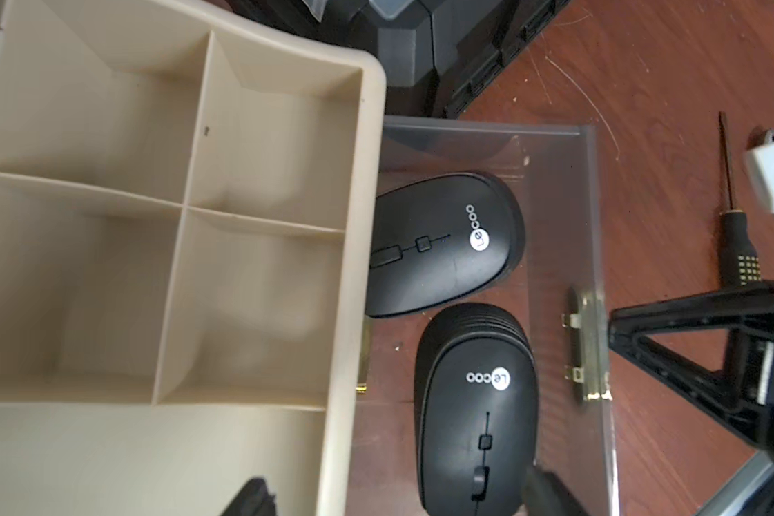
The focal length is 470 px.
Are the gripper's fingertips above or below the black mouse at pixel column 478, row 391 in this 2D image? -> below
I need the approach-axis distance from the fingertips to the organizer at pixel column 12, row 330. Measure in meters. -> 0.052 m
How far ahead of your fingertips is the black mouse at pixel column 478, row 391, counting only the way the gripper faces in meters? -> 0.094 m
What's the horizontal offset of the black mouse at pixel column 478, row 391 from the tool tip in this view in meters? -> 0.033 m to the right
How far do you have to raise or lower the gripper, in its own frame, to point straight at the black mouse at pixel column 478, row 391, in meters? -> 0.069 m down
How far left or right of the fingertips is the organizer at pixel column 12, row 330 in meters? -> 0.121 m to the left
